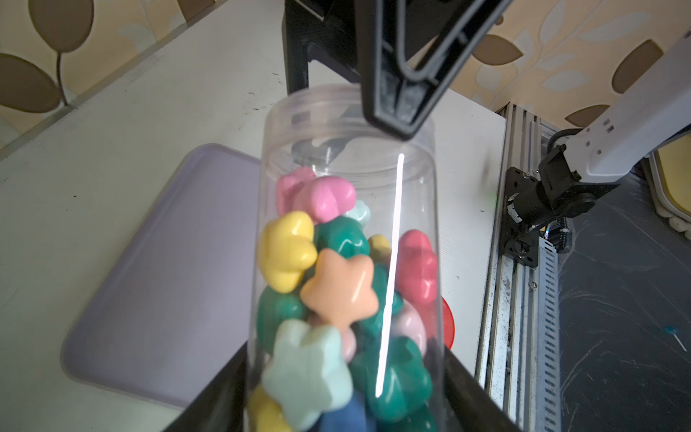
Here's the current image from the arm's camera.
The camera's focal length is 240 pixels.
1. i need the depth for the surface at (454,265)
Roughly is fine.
approx. 40 cm
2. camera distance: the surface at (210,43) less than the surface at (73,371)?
no
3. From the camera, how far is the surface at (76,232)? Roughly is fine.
approx. 31 cm
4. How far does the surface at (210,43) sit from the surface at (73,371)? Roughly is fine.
approx. 53 cm
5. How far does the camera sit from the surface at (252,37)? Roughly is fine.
approx. 52 cm
